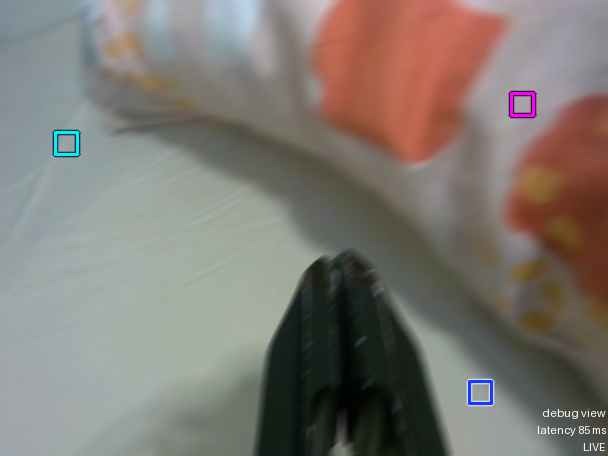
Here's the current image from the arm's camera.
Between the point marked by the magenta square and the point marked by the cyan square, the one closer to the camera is the point marked by the magenta square.
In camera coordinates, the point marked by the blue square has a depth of 16 centimetres.
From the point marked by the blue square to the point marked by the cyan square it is 44 centimetres.
